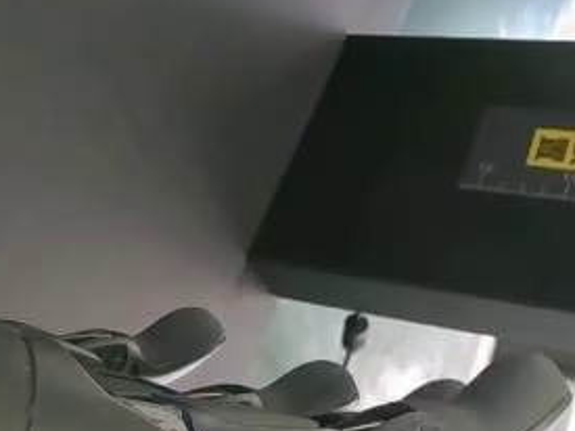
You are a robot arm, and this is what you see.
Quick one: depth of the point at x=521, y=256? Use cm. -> 35.6 centimetres
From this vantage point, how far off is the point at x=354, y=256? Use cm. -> 38.6 centimetres
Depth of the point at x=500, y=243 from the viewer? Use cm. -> 36.2 centimetres
